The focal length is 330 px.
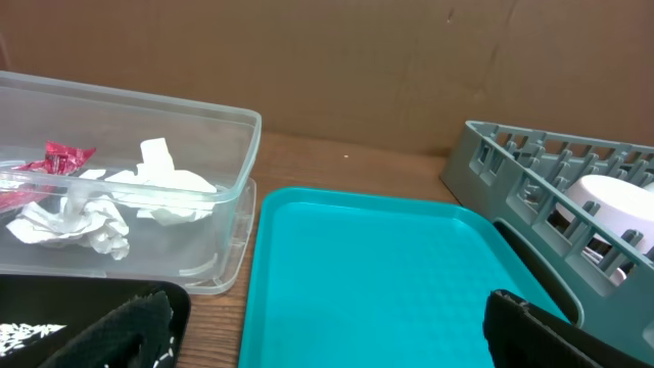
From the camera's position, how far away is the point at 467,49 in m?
0.557

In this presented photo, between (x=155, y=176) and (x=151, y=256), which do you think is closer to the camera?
(x=151, y=256)

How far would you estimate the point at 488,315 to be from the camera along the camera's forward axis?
0.094 metres

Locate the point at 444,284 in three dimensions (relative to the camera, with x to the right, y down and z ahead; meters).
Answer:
(0.121, 0.105, 0.347)

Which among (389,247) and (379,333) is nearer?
(379,333)

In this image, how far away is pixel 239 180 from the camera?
25.4 centimetres

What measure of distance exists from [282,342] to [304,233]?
0.447 ft

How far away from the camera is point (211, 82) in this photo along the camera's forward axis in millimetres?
565

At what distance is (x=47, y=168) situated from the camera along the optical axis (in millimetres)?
340

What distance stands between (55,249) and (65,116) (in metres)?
0.177

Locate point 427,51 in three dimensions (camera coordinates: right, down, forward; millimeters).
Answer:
(167, -223, 555)

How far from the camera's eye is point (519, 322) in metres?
0.079

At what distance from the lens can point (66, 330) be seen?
0.065m

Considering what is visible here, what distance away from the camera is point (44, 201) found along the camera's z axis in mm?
268

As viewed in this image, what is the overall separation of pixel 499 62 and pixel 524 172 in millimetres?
266

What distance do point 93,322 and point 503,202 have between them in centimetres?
45.3

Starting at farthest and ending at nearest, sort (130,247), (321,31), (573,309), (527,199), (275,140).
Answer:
(275,140) > (321,31) > (527,199) > (573,309) > (130,247)
